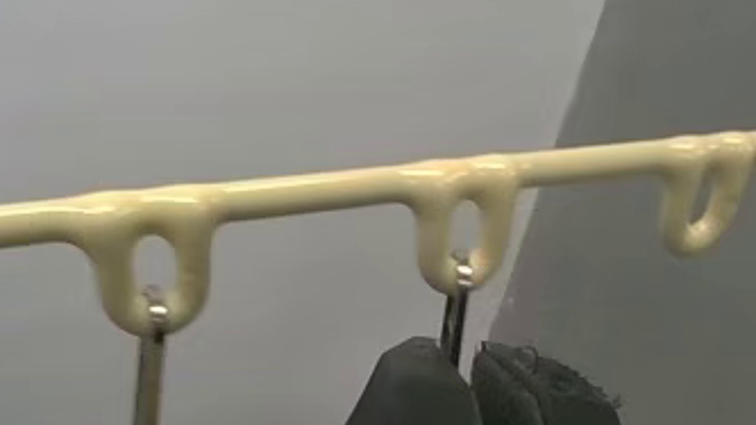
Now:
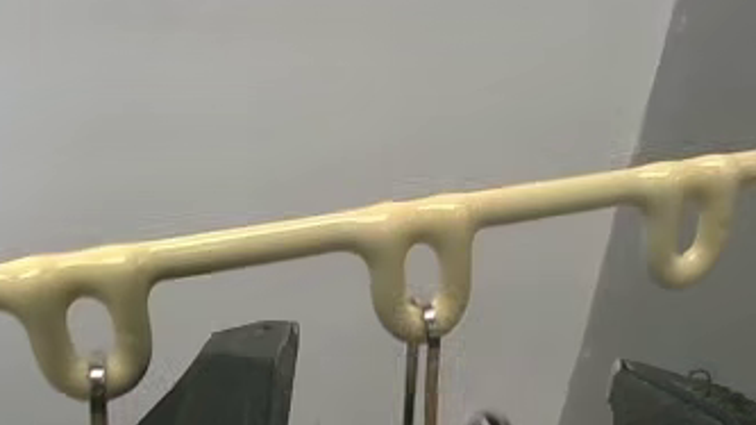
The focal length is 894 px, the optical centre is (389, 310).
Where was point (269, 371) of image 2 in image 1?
on the gripper
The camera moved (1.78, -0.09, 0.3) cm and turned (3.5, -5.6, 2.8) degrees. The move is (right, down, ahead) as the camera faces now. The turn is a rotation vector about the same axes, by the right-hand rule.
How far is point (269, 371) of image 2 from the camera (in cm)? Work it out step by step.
In image 1: it moves with the camera, so can't triangulate
Estimated depth ≈ 8.6 cm
